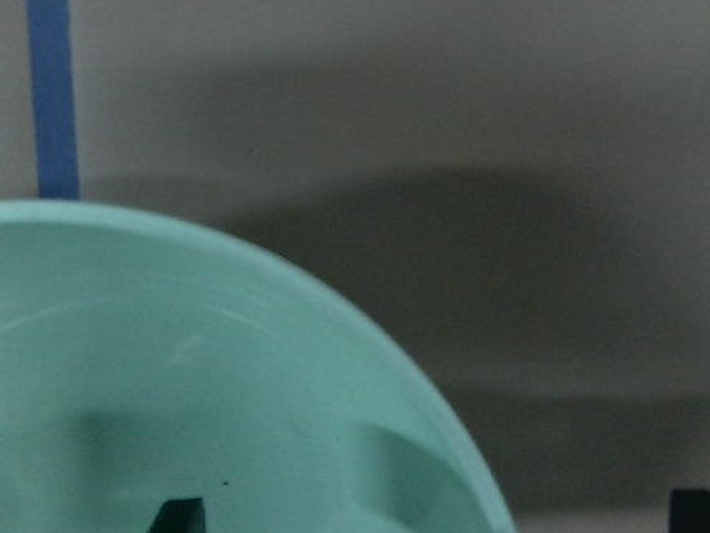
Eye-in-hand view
Prompt: What is the depth value of the surface at (x=687, y=421)?
Response: 18.2cm.

Prompt: From this vantage point, how far off is the surface at (x=613, y=242)?
Response: 17.7cm.

Prompt: From where this photo was taken, how far away is the surface at (x=389, y=163)?
Response: 17.7cm.

Prompt: Depth estimate for the surface at (x=116, y=24), please.
Response: 17.4cm.

Prompt: Can you tell how far the surface at (x=421, y=259) is from the camera?
Response: 18.1cm.

Prompt: How much distance separates the camera from the surface at (x=647, y=28)?
Response: 16.8cm.

Prompt: The surface at (x=421, y=259) to the surface at (x=116, y=24), how far?
Response: 8.8cm.

